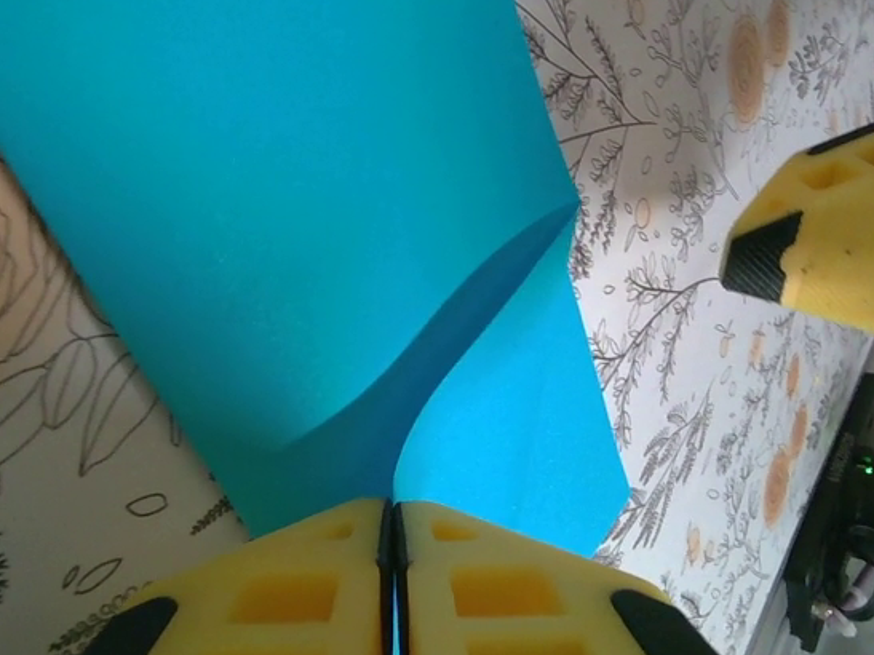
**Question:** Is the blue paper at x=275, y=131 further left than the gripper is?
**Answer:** Yes.

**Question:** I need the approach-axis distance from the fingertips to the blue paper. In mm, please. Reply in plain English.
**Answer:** 25 mm forward.

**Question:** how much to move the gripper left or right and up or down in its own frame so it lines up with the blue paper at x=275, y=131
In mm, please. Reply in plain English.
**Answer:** It's 18 mm left and 54 mm up in the gripper's frame.

